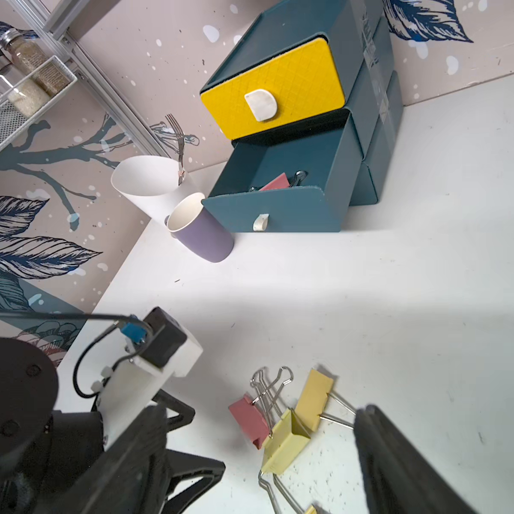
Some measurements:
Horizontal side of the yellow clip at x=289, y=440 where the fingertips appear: left
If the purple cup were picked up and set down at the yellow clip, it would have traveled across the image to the right.
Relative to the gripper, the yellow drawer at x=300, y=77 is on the right.
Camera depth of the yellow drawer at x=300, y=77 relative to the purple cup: closer.
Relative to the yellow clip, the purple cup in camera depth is farther.
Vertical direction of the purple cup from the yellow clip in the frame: up
